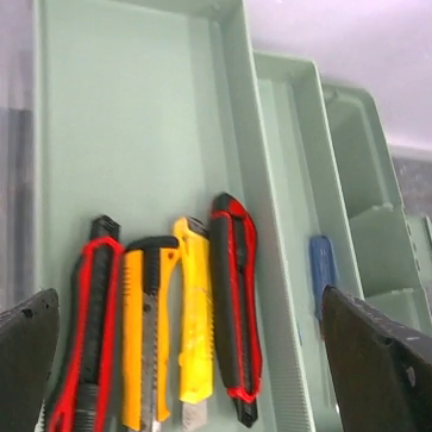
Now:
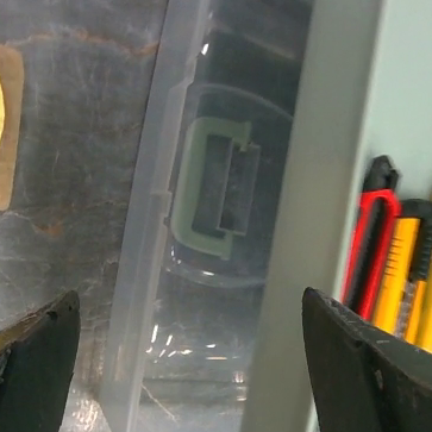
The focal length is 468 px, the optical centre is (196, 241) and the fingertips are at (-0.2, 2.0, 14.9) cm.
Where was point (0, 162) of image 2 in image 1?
out of view
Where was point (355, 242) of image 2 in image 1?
[86, 278]
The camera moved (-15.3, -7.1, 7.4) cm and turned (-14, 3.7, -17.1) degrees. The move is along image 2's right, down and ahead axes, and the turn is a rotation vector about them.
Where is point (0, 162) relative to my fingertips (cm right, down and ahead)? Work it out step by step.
In image 1: out of view, so can't triangulate
Estimated depth ≈ 28.2 cm
Right of the camera = (x − centre x) × depth ÷ focal length = (0 − 196) × 28.2 ÷ 468 = -11.8 cm
Down from the camera = (y − centre y) × depth ÷ focal length = (162 − 241) × 28.2 ÷ 468 = -4.8 cm
From the fingertips = (right, down, depth) − fingertips = (-11.8, -4.8, 28.2) − (-0.2, 2.0, 14.9) = (-11.6, -6.8, 13.3) cm
Between the fingers? no
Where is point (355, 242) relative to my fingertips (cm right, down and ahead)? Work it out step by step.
In image 1: (86, 278)
Lens distortion: small
Corrected for the turn = (86, 278) rotated by (14, -3.7, 17.1) degrees = (63, 124)
Disparity in x = 63 − 355 = -292 px
Pixels from centre = 63 − 196 = -133 px
Depth = (focal length × move right − pixels from centre × move ahead) ÷ disparity = (468 × (-15.3) − (-133) × 7.4) ÷ (-292) = (-7160.4 − (-984.2)) ÷ (-292) = -6176.2 ÷ (-292) = 21.2 cm
Right of the camera = (x − centre x) × depth ÷ focal length = (355 − 196) × 21.2 ÷ 468 = 7.2 cm
Down from the camera = (y − centre y) × depth ÷ focal length = (242 − 241) × 21.2 ÷ 468 = 0.0 cm
From the fingertips = (right, down, depth) − fingertips = (7.2, 0.0, 21.2) − (-0.2, 2.0, 14.9) = (7.4, -2.0, 6.3) cm
Between the fingers? no
